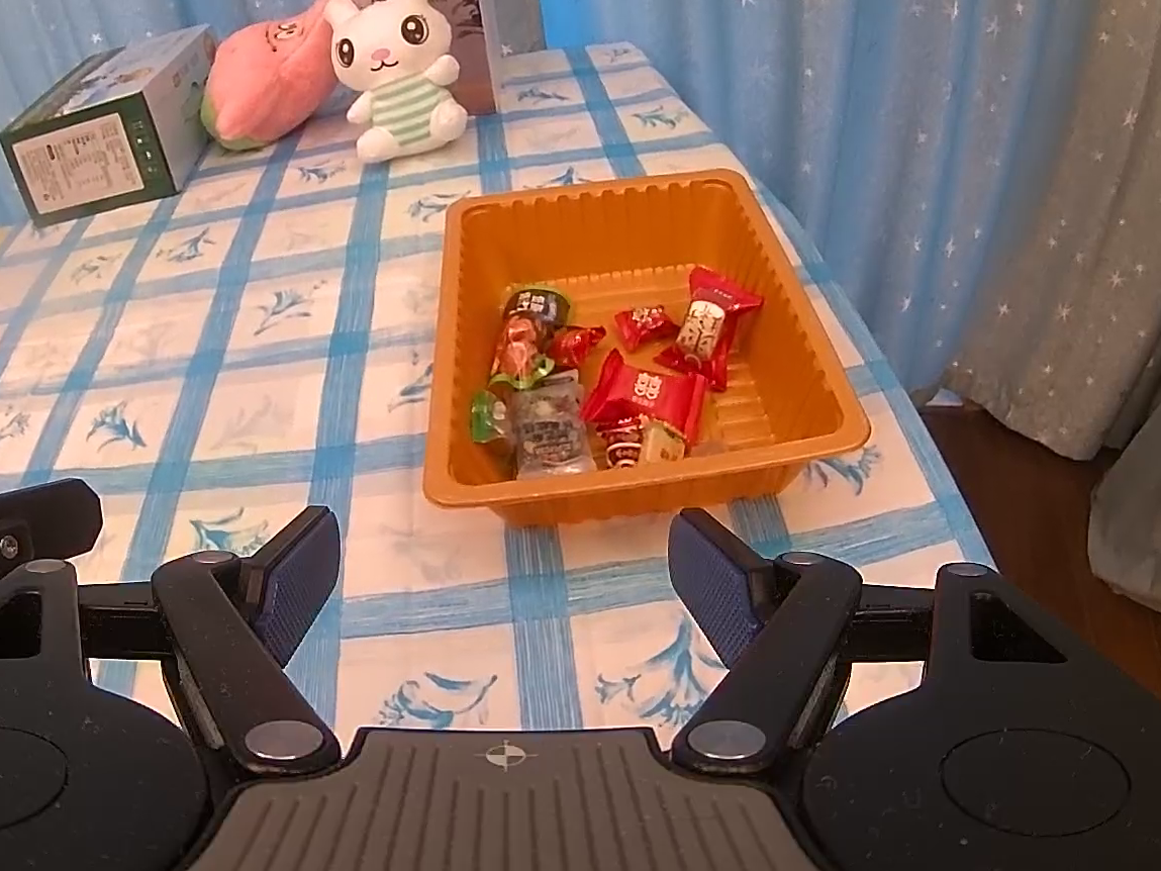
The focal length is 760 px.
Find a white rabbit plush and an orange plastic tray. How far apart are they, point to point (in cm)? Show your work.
White rabbit plush: pixel (391, 50), depth ≈ 68.8 cm
Orange plastic tray: pixel (615, 247), depth ≈ 55.5 cm
Offset in the image plane ≈ 28.5 cm
Depth offset = 68.8 - 55.5 = 13.3 cm
Distance = √(offset in the image plane² + depth offset²) = √(28.5² + 13.3²) = 31.5 cm
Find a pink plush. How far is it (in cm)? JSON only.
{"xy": [273, 78], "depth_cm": 77.4}
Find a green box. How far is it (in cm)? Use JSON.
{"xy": [115, 136], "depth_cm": 72.7}
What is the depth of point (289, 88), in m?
0.79
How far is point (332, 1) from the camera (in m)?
0.73
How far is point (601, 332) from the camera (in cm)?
49.3
